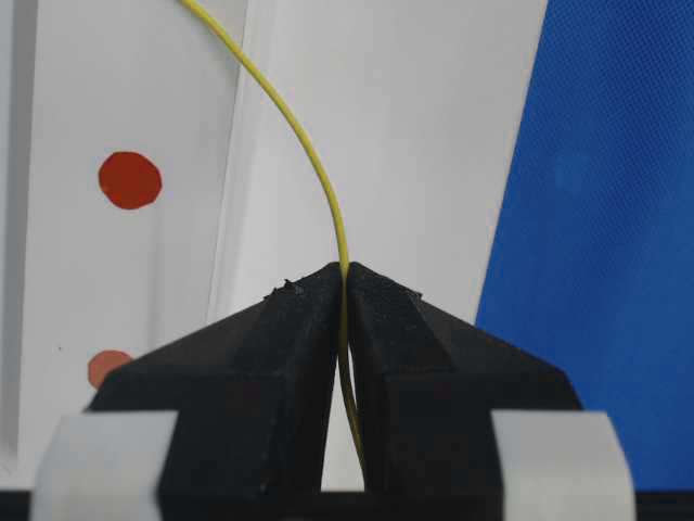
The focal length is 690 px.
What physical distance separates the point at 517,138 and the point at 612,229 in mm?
45

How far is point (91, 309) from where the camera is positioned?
20.2cm

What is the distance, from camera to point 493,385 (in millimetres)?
75

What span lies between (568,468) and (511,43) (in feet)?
0.52

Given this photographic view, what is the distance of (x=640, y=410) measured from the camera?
24.4 cm

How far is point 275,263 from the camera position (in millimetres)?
216

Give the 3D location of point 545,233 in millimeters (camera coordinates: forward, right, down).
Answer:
(225, 69, -7)

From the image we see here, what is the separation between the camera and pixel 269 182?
0.681 feet

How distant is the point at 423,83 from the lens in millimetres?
198

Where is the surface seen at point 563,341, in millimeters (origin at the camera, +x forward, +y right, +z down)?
(237, 78, 29)

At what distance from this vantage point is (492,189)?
0.21m

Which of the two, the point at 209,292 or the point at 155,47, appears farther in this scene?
the point at 209,292

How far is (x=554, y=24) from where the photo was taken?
0.20m

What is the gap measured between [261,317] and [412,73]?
0.375ft

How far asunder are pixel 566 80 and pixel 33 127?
15.5 centimetres

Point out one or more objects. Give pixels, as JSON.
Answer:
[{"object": "solder", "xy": [308, 163]}]

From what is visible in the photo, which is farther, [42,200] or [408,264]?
[408,264]

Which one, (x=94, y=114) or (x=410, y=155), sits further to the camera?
(x=410, y=155)
